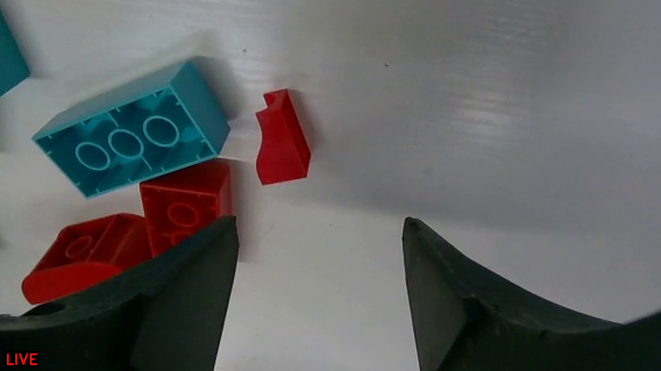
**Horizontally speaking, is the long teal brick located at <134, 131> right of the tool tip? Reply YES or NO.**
NO

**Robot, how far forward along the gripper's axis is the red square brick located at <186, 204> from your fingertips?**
~25 mm

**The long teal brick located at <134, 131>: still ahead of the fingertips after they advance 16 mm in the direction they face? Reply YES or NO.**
YES

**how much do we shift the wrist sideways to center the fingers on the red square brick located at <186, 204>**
left 54 mm

